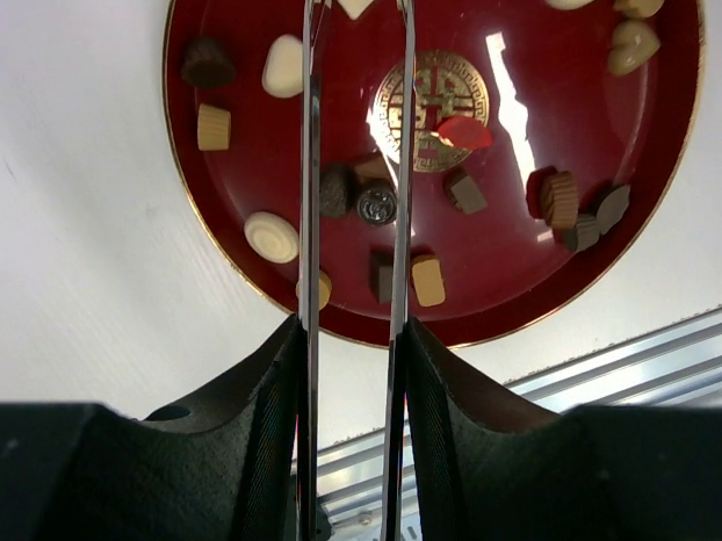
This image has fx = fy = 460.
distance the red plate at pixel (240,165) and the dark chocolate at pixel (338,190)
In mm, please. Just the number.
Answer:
64
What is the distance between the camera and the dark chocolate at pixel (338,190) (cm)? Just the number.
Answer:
27.1
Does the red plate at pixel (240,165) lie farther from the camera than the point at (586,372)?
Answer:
No.
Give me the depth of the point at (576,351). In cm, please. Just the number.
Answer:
34.5
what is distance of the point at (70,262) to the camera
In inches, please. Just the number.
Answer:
11.8
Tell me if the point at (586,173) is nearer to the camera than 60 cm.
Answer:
Yes.
